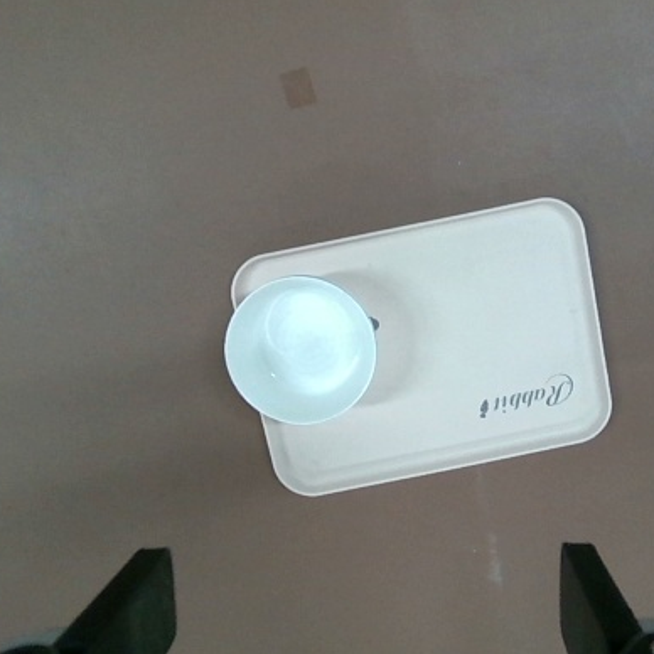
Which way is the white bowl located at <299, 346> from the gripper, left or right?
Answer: left
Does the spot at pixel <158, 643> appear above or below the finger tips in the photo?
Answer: below
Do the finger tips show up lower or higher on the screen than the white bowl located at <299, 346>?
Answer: lower
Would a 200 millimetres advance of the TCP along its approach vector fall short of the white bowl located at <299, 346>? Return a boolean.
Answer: true
